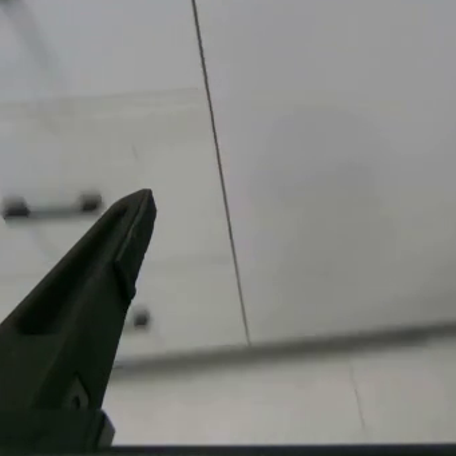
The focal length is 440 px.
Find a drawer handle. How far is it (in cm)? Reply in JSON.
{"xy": [16, 210], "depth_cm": 45.2}
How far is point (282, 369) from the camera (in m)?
0.745
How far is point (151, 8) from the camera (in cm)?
35.4
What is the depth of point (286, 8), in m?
0.363
